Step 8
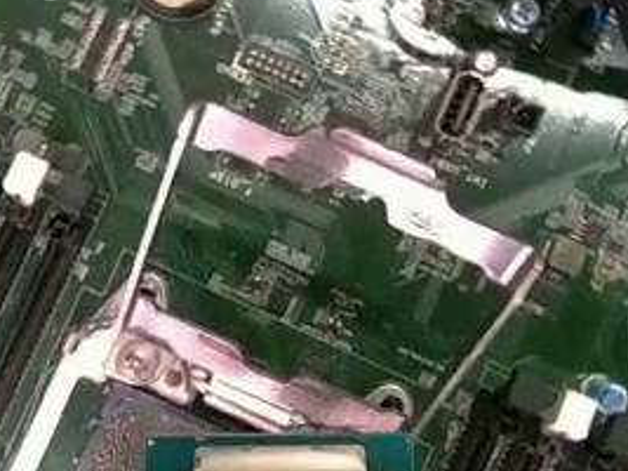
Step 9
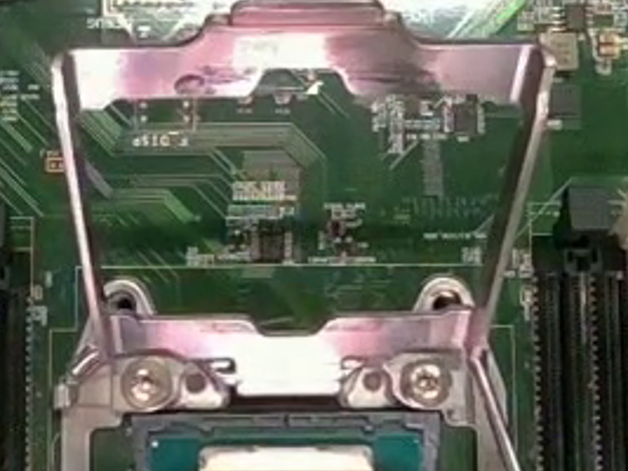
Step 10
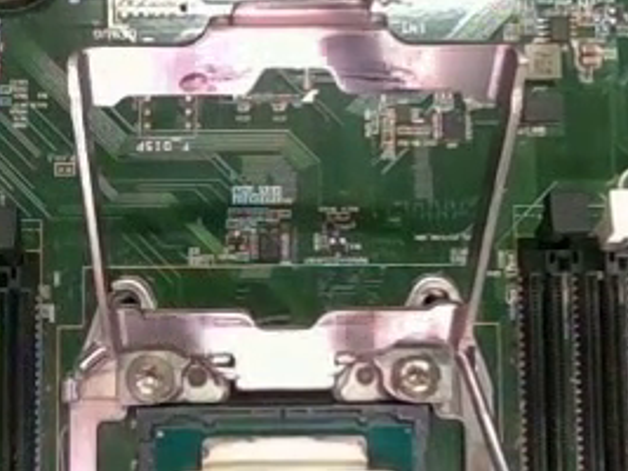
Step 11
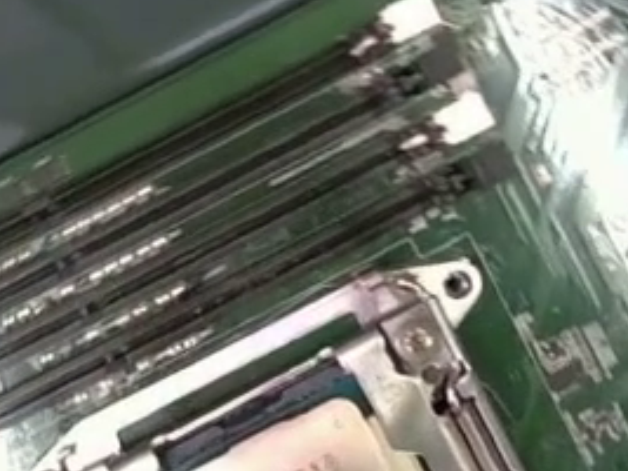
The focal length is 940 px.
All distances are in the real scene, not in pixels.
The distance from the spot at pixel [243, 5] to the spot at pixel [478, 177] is 2 inches.
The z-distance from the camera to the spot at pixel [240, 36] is 7 inches.
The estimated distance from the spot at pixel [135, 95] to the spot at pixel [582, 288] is 4 inches.
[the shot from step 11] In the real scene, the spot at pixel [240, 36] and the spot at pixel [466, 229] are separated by 2 inches, point to point.
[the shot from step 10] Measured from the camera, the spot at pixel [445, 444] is 7 inches away.
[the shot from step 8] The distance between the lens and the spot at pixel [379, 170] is 8 inches.
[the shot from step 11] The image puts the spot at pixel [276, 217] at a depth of 7 inches.
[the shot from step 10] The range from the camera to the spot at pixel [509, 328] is 7 inches.
